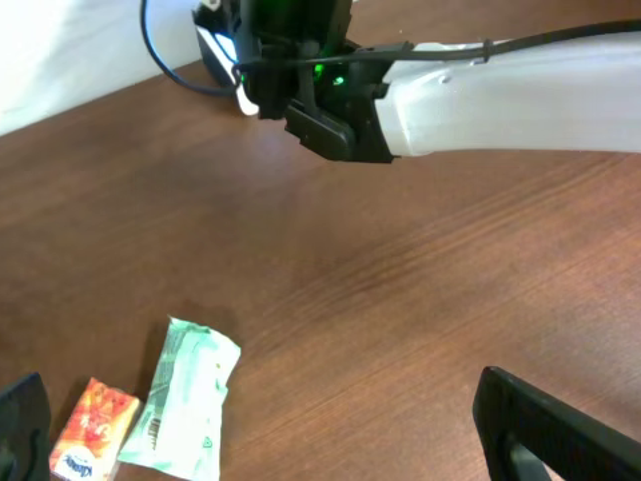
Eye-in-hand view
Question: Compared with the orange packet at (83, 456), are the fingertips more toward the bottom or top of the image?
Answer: top

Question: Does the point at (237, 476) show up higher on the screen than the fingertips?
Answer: no

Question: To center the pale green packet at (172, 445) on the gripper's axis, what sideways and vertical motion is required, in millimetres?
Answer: left 71 millimetres, down 220 millimetres

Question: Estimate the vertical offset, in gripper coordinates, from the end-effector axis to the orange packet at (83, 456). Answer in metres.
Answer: down 0.229 metres

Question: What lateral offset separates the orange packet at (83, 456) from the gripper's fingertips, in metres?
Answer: left 0.142 metres

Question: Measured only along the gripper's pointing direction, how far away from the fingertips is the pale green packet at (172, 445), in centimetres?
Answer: 16.2 centimetres

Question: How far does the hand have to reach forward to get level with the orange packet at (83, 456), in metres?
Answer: 0.159 metres

